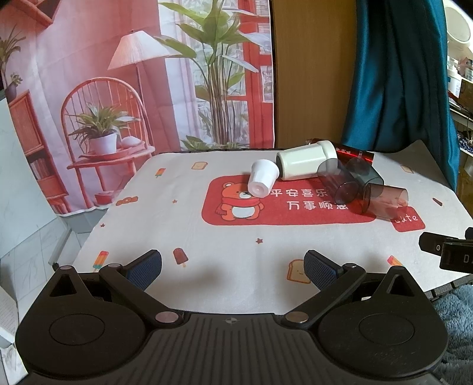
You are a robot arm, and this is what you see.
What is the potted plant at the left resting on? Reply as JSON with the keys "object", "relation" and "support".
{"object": "potted plant", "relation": "on", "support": "chair"}
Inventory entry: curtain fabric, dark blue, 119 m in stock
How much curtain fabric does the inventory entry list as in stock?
The entry lists 119 m of curtain fabric in stock.
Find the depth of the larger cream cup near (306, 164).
473 millimeters.
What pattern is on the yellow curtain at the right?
The curtain at the right is dark blue, not yellow, and no clear pattern shows on it.
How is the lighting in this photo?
Bright and fairly even
